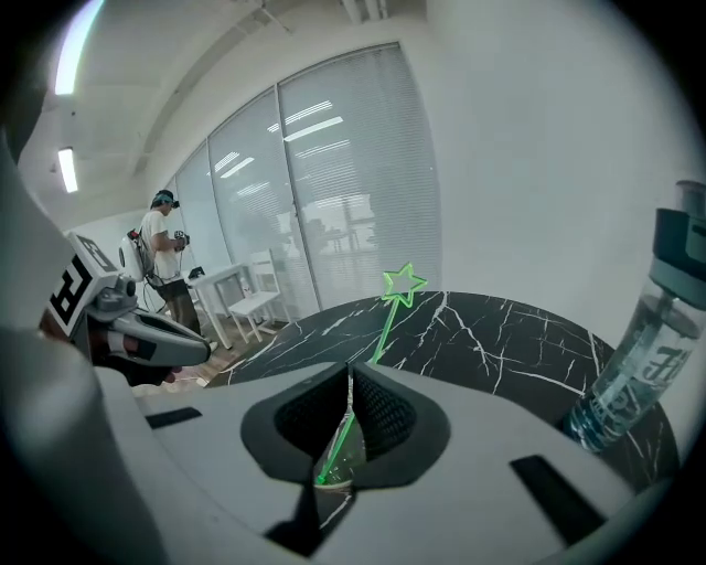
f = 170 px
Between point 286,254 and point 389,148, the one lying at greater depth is point 286,254.
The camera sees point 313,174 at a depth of 46.0 in.
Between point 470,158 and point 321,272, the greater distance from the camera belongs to point 321,272.
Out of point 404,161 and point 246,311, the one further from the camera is point 246,311.
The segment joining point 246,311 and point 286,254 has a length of 24.8 in.
